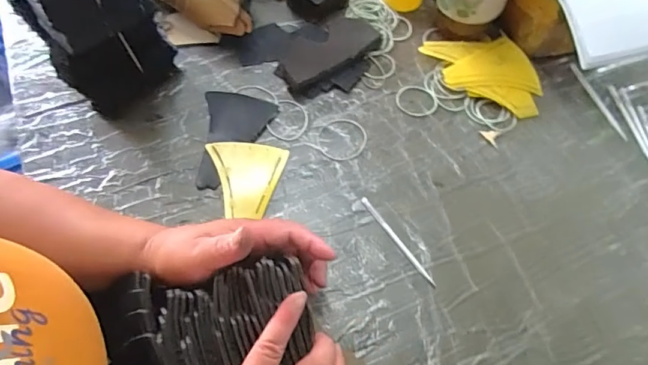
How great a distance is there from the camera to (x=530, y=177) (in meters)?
0.483

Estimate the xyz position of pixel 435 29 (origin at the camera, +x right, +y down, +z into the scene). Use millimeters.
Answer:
(143, -196, 579)

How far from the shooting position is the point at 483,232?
0.451m

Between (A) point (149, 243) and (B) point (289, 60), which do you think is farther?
(B) point (289, 60)

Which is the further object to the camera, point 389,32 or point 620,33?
point 389,32

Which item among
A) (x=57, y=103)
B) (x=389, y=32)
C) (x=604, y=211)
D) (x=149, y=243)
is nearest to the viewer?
(x=149, y=243)

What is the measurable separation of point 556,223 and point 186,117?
0.409 metres

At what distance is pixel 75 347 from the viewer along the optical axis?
267 millimetres

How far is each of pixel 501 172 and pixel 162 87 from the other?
391 mm

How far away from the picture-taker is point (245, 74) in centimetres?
54.2

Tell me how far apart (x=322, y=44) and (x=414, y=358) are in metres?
0.357

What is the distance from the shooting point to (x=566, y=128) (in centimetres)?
51.4

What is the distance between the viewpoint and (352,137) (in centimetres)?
50.3

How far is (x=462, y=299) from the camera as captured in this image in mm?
419

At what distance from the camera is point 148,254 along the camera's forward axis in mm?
355

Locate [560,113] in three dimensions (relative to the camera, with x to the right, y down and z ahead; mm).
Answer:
(273, -80, 526)

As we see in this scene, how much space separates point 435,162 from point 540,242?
130 mm

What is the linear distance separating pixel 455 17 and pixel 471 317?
344 millimetres

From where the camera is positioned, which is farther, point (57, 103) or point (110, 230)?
point (57, 103)

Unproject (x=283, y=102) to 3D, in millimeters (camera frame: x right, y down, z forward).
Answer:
(-47, -92, 524)

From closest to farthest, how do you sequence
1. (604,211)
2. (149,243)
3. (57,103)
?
1. (149,243)
2. (604,211)
3. (57,103)

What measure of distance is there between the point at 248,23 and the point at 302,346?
1.213 ft

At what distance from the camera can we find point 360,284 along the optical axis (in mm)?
427
